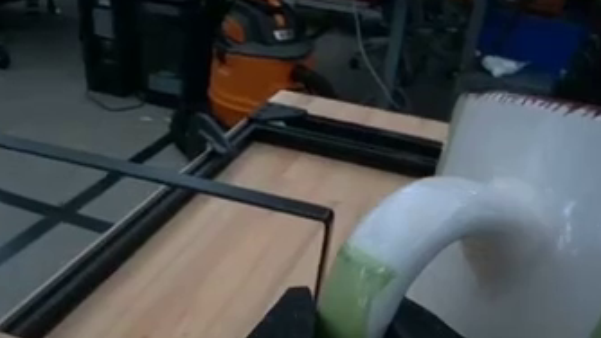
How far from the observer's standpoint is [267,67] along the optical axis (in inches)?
98.46

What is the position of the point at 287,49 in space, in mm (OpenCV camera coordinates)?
(-59, -505, 2539)

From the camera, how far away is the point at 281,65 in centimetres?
251.5

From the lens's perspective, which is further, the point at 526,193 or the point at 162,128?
the point at 162,128

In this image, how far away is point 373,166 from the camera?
0.691m

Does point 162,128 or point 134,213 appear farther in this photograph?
point 162,128

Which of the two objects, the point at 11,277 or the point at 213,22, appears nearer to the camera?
the point at 11,277

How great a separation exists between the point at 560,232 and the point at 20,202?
7.619 ft

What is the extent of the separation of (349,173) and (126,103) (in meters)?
2.549

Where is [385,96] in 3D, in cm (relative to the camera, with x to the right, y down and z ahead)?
(45.3, -38.2, 315.0)

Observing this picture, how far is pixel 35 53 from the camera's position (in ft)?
11.621

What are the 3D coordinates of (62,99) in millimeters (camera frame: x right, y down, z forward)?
(-1217, -350, 2998)

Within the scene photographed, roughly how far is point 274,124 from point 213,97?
1989 millimetres

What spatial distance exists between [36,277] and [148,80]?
1479 mm

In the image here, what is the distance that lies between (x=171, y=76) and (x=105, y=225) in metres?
1.087

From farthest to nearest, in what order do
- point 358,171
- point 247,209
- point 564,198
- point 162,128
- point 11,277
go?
point 162,128 > point 11,277 > point 358,171 > point 247,209 > point 564,198

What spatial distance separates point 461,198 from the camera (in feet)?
0.312

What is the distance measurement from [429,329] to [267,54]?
2.450 m

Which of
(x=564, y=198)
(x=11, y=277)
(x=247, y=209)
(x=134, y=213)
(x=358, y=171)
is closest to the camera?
(x=564, y=198)

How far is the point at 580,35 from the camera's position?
253.6 cm

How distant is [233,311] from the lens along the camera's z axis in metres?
0.447

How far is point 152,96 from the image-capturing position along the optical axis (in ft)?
9.959

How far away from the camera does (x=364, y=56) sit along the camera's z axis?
3.297 metres
